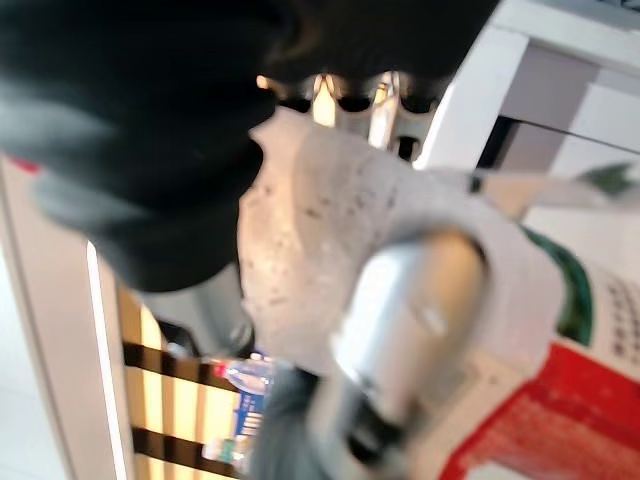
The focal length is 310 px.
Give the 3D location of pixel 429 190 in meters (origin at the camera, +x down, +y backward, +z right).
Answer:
(-0.019, -0.091, 0.036)

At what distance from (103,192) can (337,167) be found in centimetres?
5.8

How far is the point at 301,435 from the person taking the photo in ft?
0.330

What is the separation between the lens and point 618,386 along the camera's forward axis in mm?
90

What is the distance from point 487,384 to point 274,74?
98 mm

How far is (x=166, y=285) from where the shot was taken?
6.8cm

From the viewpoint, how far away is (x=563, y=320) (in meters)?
0.094

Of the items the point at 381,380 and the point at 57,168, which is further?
the point at 381,380

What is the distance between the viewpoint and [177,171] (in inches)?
2.04

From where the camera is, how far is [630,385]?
90 millimetres

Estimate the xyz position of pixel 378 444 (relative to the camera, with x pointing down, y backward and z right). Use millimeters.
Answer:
(54, -91, 21)

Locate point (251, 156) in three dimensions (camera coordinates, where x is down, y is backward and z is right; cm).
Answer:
(-1.9, -6.2, -1.1)

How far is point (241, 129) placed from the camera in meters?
0.055

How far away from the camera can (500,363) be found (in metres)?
0.087

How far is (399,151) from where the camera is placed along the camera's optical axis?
14.3 centimetres

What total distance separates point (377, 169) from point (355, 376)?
0.059m

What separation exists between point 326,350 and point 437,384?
0.032 metres

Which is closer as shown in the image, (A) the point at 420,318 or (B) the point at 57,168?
(B) the point at 57,168

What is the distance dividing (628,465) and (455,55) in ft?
0.411

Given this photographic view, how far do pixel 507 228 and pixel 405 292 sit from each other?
3.9cm
